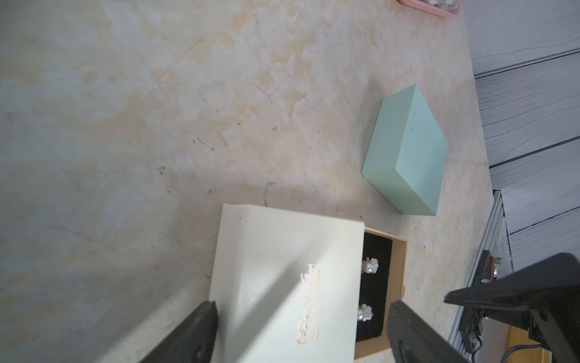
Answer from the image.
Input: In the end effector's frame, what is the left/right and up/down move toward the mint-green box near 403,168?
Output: 9.4 centimetres right; 2.5 centimetres up.
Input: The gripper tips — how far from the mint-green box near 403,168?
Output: 14.5 centimetres.
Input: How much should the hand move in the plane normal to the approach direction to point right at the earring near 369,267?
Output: 5.8 centimetres right; 3.7 centimetres down.
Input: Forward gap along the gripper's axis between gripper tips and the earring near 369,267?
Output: 5.8 centimetres.
